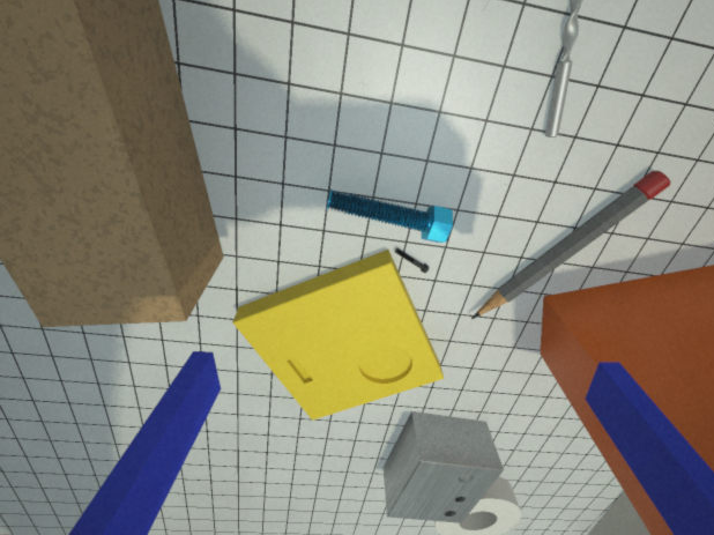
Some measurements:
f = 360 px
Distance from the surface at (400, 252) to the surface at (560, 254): 8 cm
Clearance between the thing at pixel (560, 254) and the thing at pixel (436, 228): 5 cm
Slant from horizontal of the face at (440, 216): 59 degrees
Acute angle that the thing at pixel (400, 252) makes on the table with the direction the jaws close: 35 degrees
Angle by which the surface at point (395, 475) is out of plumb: 0 degrees
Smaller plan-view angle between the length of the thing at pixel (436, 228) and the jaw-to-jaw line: 14 degrees
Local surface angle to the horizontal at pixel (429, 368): 0 degrees
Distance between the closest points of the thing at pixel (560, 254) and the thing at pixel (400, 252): 4 cm
